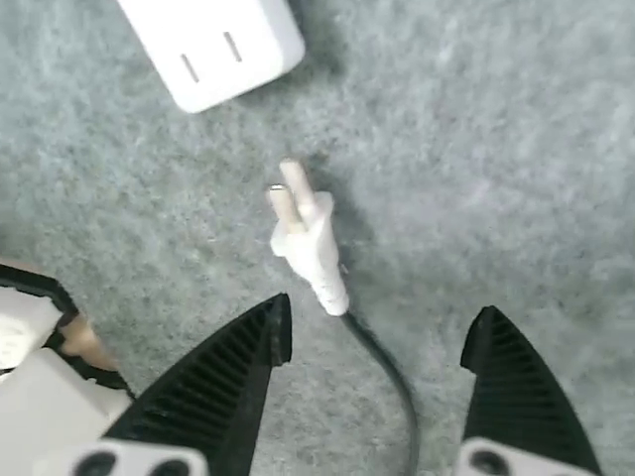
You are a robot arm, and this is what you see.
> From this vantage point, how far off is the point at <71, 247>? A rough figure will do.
16 cm
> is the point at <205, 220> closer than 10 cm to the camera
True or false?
false
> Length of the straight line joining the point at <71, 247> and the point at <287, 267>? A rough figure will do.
8 cm
